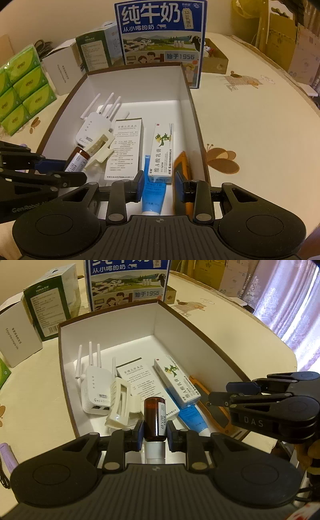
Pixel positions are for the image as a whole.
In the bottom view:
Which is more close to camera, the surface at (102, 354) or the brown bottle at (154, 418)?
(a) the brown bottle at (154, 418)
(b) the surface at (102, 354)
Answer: a
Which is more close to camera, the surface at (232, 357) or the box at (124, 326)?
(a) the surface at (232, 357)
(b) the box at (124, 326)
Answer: b
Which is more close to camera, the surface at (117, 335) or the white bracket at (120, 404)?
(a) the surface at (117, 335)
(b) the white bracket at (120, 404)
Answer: b
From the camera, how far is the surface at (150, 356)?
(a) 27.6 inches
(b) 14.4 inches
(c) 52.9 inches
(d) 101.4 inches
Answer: b
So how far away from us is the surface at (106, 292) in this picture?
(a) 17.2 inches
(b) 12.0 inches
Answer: b
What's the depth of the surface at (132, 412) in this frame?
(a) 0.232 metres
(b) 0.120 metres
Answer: a
